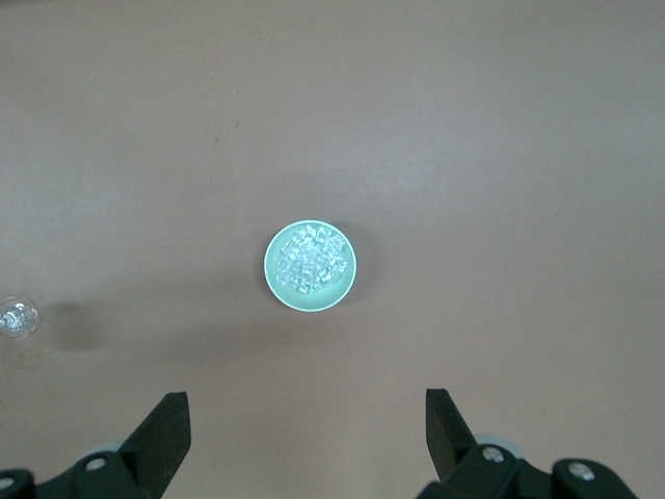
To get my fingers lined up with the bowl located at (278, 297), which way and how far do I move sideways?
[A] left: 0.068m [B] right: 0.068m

A

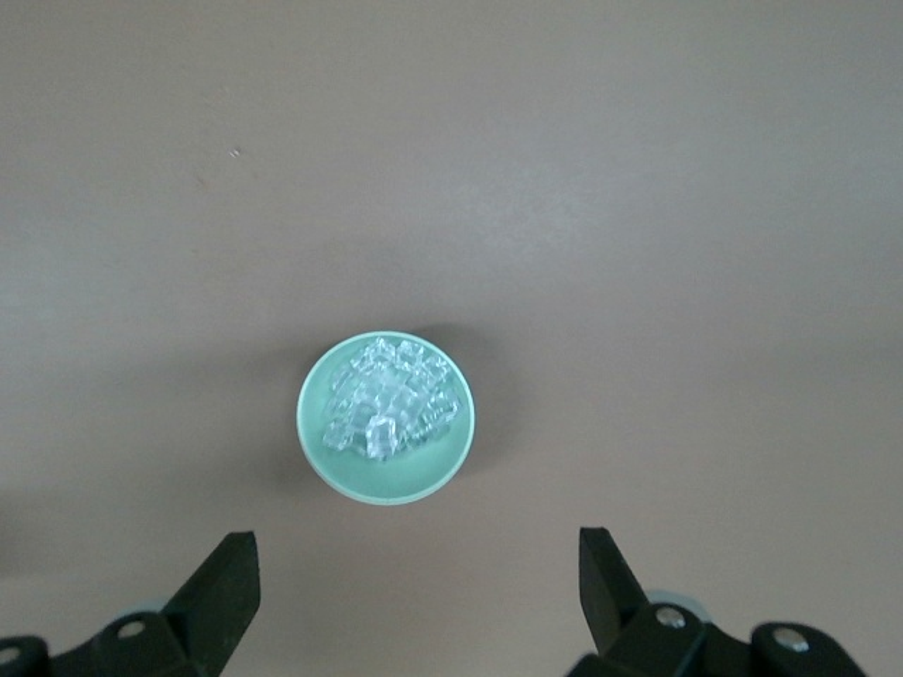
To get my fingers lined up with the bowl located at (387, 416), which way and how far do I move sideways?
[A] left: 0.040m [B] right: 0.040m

A

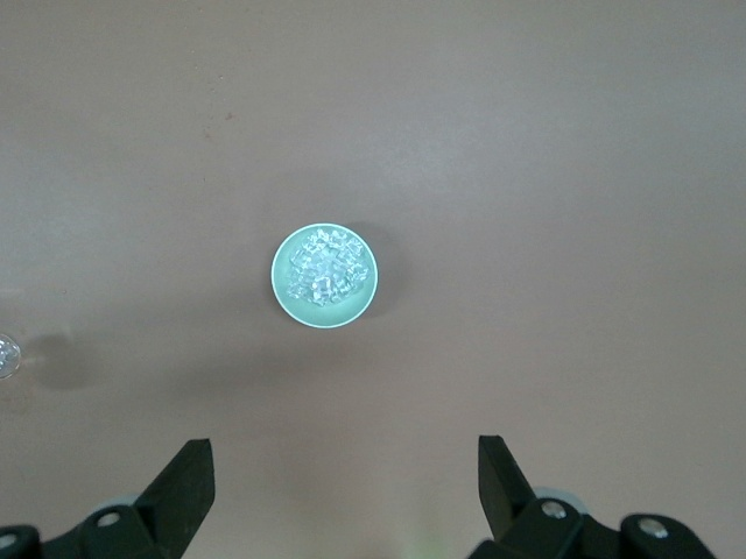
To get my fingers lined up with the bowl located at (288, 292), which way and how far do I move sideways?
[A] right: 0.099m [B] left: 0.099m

B

